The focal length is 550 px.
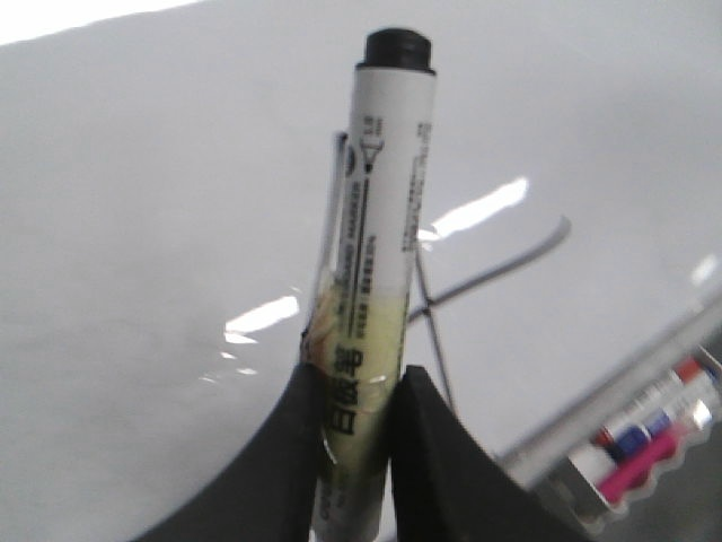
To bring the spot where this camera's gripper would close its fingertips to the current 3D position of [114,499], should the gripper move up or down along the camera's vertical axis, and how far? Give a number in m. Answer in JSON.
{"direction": "down", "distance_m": 0.048}

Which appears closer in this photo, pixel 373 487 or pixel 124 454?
pixel 373 487

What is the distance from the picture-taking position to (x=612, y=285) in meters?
0.307

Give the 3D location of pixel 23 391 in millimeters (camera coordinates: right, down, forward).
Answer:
(-103, 43, 171)

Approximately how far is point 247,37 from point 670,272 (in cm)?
27.2

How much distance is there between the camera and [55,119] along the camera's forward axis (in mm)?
181

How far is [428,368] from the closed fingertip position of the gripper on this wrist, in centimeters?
13.3

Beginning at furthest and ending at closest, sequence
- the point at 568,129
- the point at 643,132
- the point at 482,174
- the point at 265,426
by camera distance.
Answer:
1. the point at 643,132
2. the point at 568,129
3. the point at 482,174
4. the point at 265,426

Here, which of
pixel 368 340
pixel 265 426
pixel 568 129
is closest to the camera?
pixel 265 426

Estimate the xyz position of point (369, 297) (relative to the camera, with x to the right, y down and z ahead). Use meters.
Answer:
(0.002, 0.010, 0.108)

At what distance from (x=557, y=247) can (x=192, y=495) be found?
0.672 ft

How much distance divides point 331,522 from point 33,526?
0.369ft

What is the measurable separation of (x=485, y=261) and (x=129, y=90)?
16.8cm

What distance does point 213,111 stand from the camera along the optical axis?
0.206 m

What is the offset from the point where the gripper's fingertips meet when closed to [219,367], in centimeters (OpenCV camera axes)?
(-5.1, 1.0, 8.4)

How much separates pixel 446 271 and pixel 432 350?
36 millimetres

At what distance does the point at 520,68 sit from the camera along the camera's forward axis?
28.5 cm

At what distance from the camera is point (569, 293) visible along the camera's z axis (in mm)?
290

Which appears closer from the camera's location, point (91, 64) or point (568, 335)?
point (91, 64)

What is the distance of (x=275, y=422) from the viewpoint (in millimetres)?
88

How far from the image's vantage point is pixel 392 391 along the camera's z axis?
11.4 cm

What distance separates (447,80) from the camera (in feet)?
0.856

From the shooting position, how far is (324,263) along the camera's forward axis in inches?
8.81

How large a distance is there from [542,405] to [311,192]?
156mm

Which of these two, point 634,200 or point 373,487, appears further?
point 634,200

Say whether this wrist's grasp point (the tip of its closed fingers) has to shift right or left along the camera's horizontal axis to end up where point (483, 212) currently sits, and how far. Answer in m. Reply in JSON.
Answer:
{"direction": "right", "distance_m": 0.059}

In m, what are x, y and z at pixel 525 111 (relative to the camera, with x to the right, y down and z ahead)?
(0.083, -0.070, 0.284)
